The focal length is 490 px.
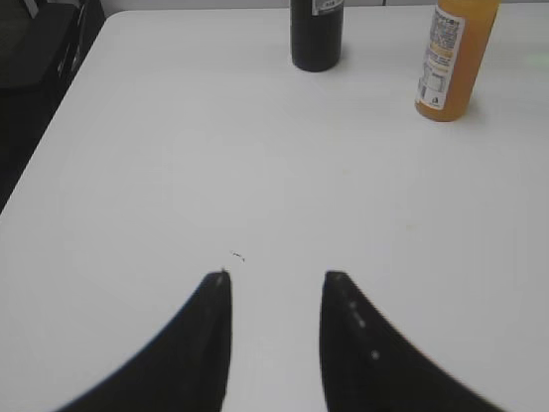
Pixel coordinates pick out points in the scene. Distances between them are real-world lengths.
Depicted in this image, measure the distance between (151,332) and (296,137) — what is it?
239 mm

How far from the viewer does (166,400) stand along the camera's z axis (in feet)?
0.227

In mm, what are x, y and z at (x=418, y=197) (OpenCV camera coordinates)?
(130, -8, 445)

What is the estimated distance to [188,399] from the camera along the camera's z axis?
0.229 ft

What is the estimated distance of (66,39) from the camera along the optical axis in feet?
2.225

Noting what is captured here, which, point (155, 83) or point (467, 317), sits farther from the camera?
point (155, 83)

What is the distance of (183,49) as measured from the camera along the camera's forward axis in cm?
61.6

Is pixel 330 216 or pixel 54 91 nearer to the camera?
pixel 330 216

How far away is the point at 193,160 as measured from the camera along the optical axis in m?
0.487

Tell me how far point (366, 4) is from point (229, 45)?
199 mm

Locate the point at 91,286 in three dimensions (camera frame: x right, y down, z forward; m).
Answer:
(-0.148, 0.065, 0.400)

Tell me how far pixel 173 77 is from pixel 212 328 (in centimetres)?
52.9

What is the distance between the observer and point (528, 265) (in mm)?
396

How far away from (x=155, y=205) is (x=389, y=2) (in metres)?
0.432

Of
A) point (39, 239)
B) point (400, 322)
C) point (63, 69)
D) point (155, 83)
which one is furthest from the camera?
point (63, 69)

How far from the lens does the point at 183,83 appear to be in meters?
0.568

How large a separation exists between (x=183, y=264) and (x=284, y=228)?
9.2 centimetres

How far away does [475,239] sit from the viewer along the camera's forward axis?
41.3 cm

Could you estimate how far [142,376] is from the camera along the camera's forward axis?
7.5 centimetres

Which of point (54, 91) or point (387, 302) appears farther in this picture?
point (54, 91)

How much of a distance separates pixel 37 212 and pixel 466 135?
0.421 metres

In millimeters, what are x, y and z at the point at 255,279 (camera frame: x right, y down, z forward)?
(-15, 59, 398)

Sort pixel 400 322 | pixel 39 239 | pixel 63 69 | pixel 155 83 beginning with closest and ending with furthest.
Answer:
pixel 400 322, pixel 39 239, pixel 155 83, pixel 63 69
